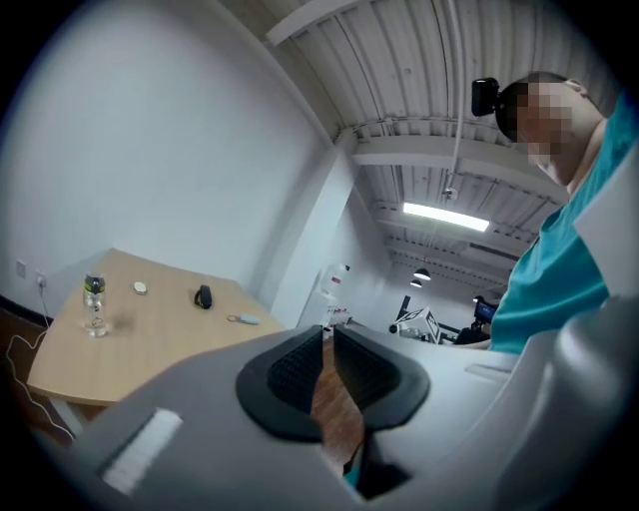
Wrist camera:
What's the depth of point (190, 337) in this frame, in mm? 353 mm
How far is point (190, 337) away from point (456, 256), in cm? 450.8 cm
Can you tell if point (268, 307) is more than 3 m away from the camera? no
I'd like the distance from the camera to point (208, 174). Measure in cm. 73.6 cm
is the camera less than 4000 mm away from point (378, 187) yes
